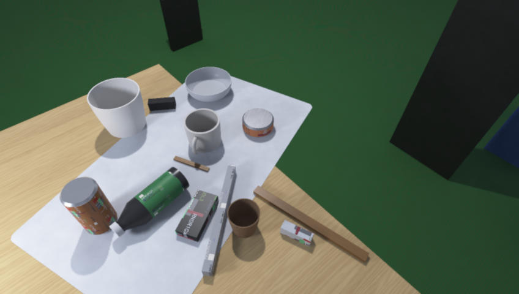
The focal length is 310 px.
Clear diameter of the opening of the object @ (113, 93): 11.9 cm
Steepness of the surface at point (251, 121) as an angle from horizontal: 0 deg
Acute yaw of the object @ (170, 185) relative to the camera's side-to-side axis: 51 deg
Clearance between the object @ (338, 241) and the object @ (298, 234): 1.5 cm
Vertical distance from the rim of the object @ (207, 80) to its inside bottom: 3.7 cm
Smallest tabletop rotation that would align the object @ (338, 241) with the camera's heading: 55 deg
